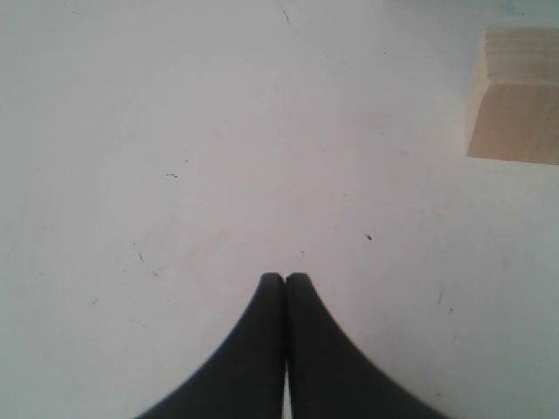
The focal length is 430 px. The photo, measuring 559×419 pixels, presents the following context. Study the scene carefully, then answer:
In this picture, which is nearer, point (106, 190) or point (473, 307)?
point (473, 307)

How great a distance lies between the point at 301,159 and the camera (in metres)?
0.297

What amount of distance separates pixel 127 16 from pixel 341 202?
0.365 meters

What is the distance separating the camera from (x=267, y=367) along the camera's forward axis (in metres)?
0.073

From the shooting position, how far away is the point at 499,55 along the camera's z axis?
26.2cm

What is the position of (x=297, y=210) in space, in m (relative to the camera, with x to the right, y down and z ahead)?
(0.012, 0.013, 0.265)

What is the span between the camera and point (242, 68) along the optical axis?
38.7 centimetres

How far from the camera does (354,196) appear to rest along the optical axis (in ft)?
0.881

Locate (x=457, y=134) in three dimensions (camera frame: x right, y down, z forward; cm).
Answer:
(12.4, -3.8, 29.9)

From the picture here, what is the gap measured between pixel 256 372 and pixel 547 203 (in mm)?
241

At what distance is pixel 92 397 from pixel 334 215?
155 millimetres

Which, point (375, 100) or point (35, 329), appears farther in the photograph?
point (375, 100)

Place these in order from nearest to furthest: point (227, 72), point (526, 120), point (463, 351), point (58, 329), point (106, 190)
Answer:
point (463, 351) → point (58, 329) → point (526, 120) → point (106, 190) → point (227, 72)

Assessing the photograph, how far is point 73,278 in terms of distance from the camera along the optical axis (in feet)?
0.804

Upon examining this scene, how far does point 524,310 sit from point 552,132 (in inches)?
4.38

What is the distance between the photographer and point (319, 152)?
30.0 cm

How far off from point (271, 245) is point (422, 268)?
8.3cm

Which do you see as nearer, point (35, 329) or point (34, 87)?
point (35, 329)

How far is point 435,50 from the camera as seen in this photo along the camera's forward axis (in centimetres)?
37.6

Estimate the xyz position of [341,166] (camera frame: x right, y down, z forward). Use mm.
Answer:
(42, -16, 289)

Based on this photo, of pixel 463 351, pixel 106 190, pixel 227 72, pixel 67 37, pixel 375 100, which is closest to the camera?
pixel 463 351

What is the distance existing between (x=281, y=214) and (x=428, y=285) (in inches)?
3.64

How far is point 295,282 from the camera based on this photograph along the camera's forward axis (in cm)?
11.0
